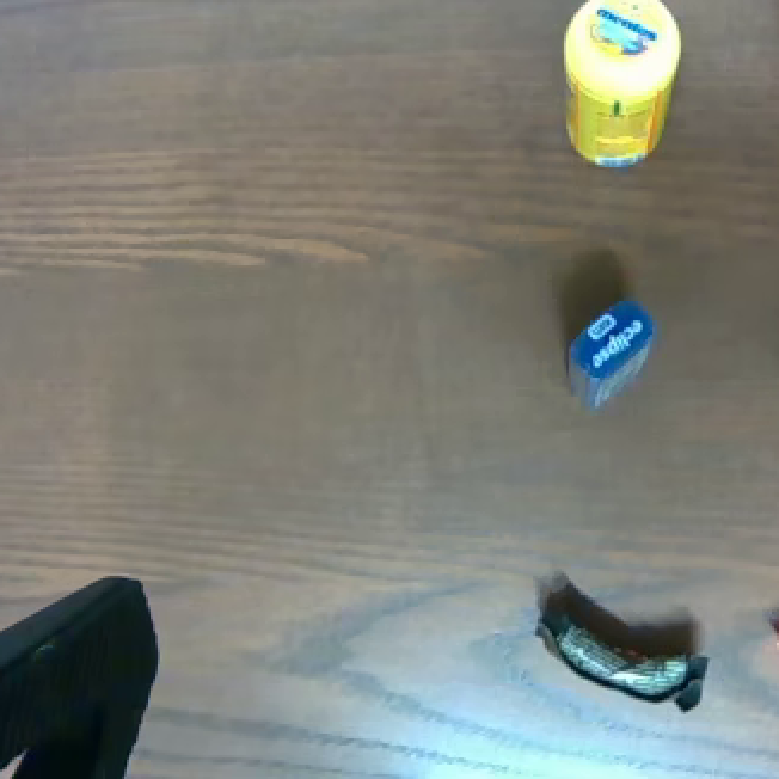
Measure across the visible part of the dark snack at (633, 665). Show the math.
Physical size ≈ 7.7 cm
Endpoints: (540, 636), (700, 686)
Apparent size = √((700 − 540)² + (686 − 636)²) = 168 px
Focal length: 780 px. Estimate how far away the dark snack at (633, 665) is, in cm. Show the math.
Depth = focal length × physical size / apparent size = 780 × 7.7 / 168 = 35.8 cm
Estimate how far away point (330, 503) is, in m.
0.418
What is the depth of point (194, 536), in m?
0.419
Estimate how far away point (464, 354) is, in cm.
43.3
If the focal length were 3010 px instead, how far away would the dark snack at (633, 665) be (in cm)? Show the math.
Depth = focal length × physical size / apparent size = 3010 × 7.7 / 168 = 138.0 cm
